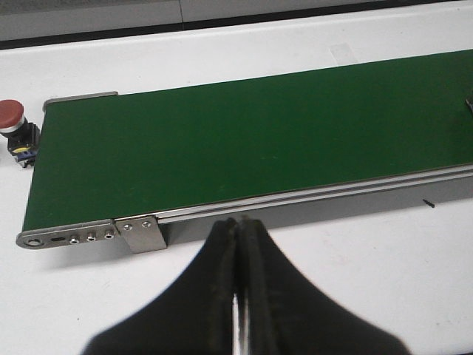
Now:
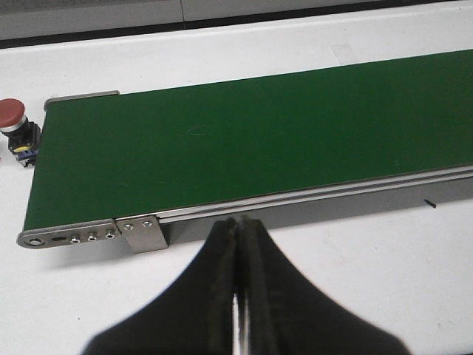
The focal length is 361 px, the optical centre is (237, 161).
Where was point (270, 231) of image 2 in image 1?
[269, 231]
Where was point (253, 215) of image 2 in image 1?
[252, 215]
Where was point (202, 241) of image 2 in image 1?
[202, 241]
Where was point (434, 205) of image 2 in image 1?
[433, 205]
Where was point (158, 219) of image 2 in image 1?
[157, 219]
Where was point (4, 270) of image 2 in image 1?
[3, 270]
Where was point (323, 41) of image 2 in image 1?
[321, 42]
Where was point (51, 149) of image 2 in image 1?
[50, 150]
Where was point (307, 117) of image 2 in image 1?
[305, 118]
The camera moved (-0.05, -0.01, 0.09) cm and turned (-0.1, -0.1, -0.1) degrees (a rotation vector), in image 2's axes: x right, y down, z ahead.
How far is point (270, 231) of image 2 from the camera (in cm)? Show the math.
Match in image 1: (269, 231)
Lens distortion: small
Corrected for the turn = (269, 231) rotated by (0.1, 0.1, 0.1) degrees = (270, 230)
Disparity in y = 230 - 231 = -1 px, too small to triangulate
Estimated depth ≈ 37.2 cm
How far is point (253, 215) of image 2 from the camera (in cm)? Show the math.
Match in image 1: (252, 215)
Lens distortion: small
Corrected for the turn = (252, 215) rotated by (0.1, 0.1, 0.1) degrees = (253, 214)
Disparity in y = 214 - 215 = -1 px, too small to triangulate
Estimated depth ≈ 38.3 cm
